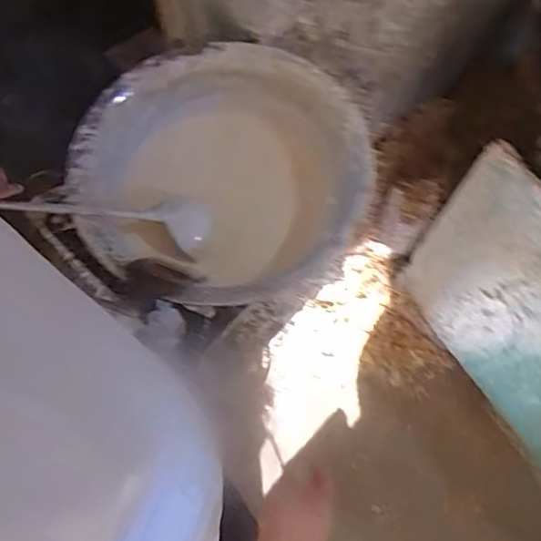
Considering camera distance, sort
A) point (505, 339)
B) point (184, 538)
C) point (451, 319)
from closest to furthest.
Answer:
point (184, 538) < point (505, 339) < point (451, 319)

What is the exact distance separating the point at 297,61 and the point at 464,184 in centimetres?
36.3

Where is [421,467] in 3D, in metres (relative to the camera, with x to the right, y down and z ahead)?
(0.344, 0.450, 1.256)

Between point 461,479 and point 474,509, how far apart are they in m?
0.07

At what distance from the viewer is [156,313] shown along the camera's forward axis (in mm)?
827

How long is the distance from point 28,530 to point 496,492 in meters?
1.22

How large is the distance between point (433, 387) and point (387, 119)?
2.162ft

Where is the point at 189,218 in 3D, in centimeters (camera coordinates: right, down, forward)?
(-12.0, -7.8, 81.8)

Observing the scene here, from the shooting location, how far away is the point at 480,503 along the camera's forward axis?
1205 mm

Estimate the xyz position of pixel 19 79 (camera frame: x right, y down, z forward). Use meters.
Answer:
(-0.677, -0.515, 1.483)

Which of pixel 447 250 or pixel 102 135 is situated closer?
pixel 102 135

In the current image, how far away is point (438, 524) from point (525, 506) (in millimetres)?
186

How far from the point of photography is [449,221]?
3.417 ft

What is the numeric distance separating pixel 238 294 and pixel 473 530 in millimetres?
868

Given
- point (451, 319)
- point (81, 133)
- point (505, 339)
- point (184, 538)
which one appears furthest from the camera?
point (451, 319)

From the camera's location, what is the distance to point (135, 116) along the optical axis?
31.97 inches

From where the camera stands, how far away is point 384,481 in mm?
1257

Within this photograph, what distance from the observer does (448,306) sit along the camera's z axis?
1.18 metres

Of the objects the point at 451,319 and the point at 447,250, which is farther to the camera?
the point at 451,319

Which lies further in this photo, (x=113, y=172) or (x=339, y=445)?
(x=339, y=445)

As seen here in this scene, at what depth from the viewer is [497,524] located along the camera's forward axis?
1178mm

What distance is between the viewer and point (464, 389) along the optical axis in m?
1.30

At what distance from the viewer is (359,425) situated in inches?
50.68
